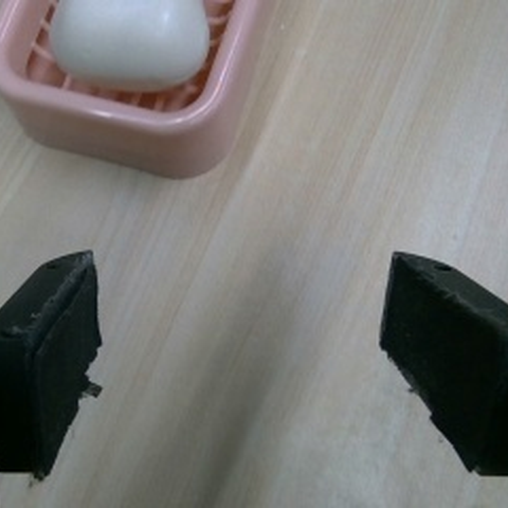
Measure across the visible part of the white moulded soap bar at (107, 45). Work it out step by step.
Real span: about 4.9 cm
Edges: (51, 45), (208, 45)
Span in the image = 208 - 51 = 157 px
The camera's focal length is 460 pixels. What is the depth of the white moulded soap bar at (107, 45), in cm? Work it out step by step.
Depth = focal length * real span / span in the image = 460 * 4.9 / 157 = 14.4 cm
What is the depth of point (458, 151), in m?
0.170
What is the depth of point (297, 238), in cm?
16.5
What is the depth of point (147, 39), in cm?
13.7
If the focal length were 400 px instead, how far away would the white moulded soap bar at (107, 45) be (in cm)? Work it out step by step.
Depth = focal length * real span / span in the image = 400 * 4.9 / 157 = 12.5 cm
